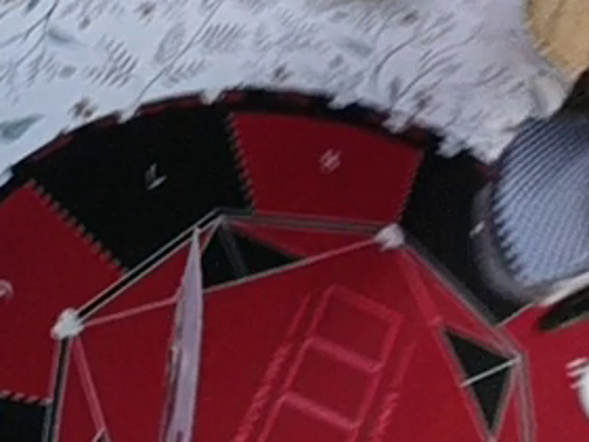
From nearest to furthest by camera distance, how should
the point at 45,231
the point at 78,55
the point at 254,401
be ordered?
1. the point at 254,401
2. the point at 45,231
3. the point at 78,55

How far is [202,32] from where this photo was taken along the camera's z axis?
51.0 cm

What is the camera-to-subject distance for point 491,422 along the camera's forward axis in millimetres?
398

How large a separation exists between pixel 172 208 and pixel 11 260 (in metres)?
0.102

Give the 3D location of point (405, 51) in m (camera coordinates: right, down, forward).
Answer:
(0.089, -0.130, 0.543)

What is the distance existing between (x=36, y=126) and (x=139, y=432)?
0.211m

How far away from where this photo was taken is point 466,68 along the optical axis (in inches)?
21.56

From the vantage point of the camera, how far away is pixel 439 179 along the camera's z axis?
1.576ft

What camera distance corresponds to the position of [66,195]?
41.4 centimetres

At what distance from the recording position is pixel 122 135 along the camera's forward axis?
17.55 inches

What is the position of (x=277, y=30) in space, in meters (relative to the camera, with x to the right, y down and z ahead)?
(-0.010, -0.143, 0.525)

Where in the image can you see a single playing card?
(183, 382)

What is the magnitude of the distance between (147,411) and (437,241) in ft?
0.690

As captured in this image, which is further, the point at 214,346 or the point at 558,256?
the point at 214,346

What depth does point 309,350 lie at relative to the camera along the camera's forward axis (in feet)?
1.300

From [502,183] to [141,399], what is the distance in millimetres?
221

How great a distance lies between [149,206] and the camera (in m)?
0.422

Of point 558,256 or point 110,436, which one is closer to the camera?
point 558,256
